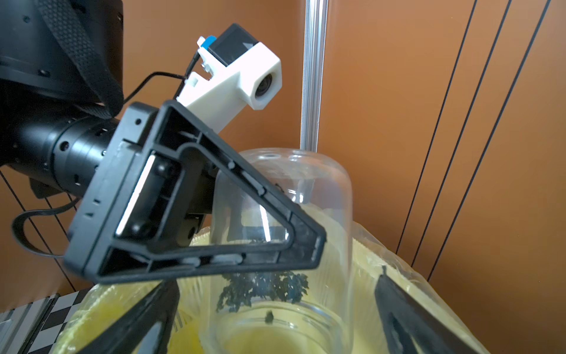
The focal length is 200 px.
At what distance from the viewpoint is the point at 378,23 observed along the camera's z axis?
16.39 inches

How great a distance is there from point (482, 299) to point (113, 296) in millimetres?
548

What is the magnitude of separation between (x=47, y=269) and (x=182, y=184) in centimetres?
64.8

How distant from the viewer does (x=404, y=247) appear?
46.8 centimetres

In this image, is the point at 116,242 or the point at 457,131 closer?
the point at 116,242

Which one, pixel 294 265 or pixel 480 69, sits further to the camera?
pixel 480 69

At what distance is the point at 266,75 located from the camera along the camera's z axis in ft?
0.472

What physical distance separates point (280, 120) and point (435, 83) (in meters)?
0.377

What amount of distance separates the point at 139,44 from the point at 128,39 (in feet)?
0.061

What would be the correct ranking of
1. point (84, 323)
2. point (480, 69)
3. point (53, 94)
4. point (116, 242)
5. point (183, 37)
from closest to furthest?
point (116, 242) → point (53, 94) → point (84, 323) → point (480, 69) → point (183, 37)

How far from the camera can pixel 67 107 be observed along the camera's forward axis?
135mm

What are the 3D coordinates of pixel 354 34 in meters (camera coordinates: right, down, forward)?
(0.185, -0.306, 0.470)

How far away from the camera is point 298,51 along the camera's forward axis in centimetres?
56.5

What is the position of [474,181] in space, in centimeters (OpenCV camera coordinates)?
(33.4, 1.3, 33.4)

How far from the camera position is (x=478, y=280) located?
1.159 ft

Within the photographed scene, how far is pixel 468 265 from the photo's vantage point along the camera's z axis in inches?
14.30

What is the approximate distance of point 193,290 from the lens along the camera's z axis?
0.731 ft

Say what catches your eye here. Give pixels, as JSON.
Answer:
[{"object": "open jar", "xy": [294, 190]}]
